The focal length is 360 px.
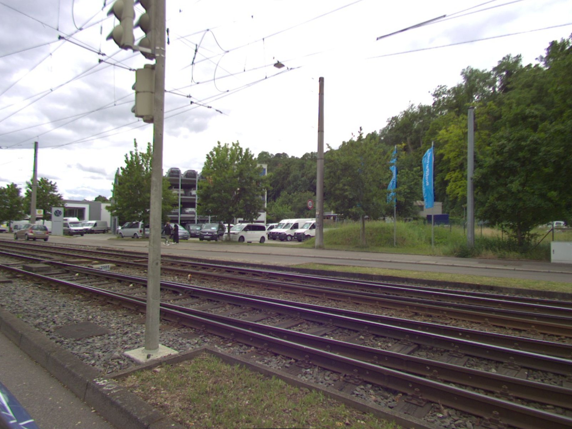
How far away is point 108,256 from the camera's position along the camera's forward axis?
1660 centimetres

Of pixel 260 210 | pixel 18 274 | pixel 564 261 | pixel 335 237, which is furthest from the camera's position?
pixel 260 210

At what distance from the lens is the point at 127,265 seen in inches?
498

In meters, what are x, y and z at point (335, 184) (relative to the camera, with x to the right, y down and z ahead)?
(3.19, -1.90, 23.14)

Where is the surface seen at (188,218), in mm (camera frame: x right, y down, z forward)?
(-14562, 560, 53156)

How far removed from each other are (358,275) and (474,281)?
2874 millimetres

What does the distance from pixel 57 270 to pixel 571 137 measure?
65.3 feet

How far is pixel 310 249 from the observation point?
23741mm

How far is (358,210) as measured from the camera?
71.3ft

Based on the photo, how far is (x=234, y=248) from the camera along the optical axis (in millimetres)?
25535

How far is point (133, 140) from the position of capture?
3575 centimetres

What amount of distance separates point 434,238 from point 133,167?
28209 millimetres

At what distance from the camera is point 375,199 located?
2416 centimetres

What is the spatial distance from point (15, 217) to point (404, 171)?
58.3m

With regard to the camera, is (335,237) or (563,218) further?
(335,237)

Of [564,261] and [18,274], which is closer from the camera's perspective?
[18,274]

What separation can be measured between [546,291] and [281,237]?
1340 inches

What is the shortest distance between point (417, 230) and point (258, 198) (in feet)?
40.7

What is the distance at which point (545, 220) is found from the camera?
17484mm

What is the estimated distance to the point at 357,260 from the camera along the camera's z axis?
60.1 feet

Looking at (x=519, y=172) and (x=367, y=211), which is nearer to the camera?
(x=519, y=172)

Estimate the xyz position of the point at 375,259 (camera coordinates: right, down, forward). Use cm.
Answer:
(452, 221, 1809)

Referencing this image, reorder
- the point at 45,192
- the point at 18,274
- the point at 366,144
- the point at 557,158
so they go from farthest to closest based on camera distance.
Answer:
the point at 45,192
the point at 366,144
the point at 557,158
the point at 18,274
